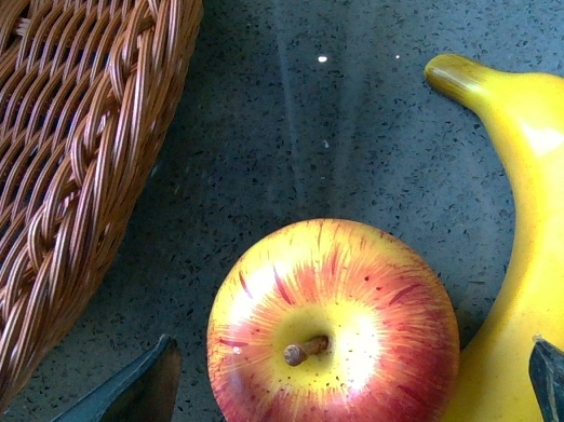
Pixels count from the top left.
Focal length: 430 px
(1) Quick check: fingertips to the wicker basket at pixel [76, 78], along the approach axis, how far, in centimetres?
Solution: 11.5
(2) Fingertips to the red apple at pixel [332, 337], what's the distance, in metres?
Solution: 0.012
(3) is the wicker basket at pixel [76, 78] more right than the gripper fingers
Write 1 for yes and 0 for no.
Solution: 0
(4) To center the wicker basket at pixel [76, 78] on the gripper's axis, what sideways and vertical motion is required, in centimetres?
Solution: left by 10.7 / up by 4.7
